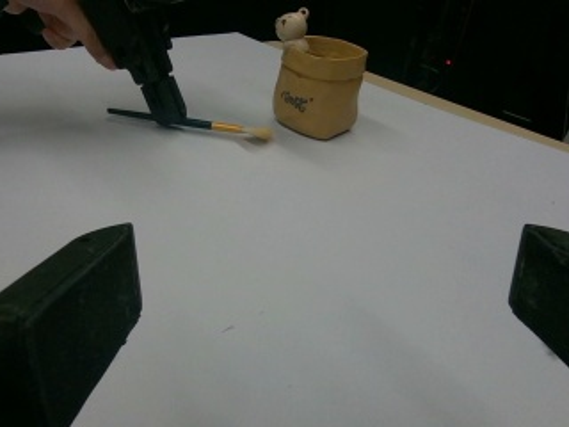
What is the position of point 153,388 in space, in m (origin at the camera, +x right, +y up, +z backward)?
(-0.055, -0.074, -0.163)

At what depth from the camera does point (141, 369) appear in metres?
0.170

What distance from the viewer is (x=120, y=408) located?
15.5cm

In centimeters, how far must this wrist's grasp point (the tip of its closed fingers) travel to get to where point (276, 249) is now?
12.8

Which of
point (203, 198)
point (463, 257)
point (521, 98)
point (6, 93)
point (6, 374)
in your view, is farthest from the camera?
point (521, 98)

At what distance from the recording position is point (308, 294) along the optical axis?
211 mm

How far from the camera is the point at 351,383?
6.68 inches

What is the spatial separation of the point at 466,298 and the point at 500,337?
2.7 centimetres

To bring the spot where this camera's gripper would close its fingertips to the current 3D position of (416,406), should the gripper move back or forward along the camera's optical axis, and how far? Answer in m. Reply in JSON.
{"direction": "forward", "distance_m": 0.051}

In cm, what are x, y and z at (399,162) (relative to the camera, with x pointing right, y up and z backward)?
(10.2, 4.5, -34.2)

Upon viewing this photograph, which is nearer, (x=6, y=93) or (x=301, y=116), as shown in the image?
(x=301, y=116)

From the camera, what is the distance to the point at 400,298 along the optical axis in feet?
0.698

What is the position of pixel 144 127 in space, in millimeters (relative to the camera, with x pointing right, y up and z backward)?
(-132, 82, -368)

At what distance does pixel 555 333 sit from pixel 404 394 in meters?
0.103

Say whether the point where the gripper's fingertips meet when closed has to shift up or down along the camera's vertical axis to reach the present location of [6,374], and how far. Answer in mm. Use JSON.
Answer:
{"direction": "down", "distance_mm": 17}

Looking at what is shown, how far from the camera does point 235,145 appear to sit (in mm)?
350

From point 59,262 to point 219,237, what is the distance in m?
0.174

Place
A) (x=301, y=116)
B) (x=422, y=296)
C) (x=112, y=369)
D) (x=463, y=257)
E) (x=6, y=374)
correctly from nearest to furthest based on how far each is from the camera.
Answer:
(x=6, y=374) → (x=112, y=369) → (x=422, y=296) → (x=463, y=257) → (x=301, y=116)

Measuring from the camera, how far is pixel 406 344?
0.616 feet

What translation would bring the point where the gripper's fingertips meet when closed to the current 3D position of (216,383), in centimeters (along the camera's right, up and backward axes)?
(-4.0, -6.7, -5.4)

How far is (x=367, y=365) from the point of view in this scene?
0.581 feet

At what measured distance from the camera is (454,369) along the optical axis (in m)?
0.178

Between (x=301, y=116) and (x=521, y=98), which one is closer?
(x=301, y=116)

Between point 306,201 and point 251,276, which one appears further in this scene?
point 306,201

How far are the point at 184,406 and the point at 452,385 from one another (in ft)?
0.384

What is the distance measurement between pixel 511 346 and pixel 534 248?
13.5 centimetres

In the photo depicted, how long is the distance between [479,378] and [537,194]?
0.202 metres
